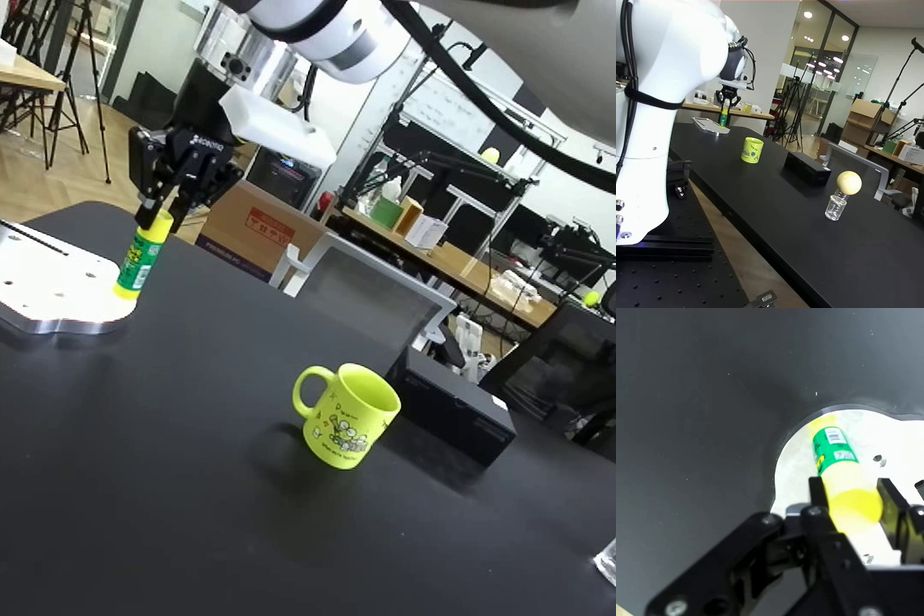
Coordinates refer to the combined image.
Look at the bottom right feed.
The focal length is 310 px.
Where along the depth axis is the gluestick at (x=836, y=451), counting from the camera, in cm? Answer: approx. 19 centimetres
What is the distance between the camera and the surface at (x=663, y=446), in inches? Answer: approx. 13 inches
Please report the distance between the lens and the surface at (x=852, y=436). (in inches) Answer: approx. 11 inches
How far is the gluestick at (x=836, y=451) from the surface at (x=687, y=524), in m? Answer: approx. 0.23 metres
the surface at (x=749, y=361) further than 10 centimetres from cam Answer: yep
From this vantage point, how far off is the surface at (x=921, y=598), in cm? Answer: approx. 8 centimetres
